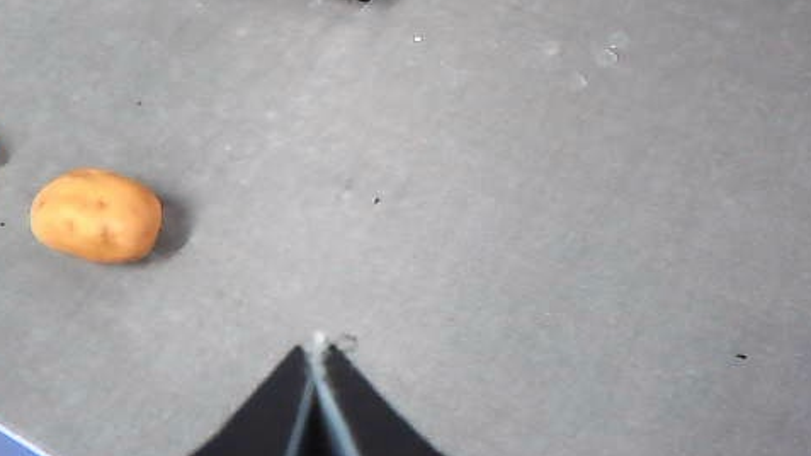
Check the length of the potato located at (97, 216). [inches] 3
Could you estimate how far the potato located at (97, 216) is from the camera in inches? 20
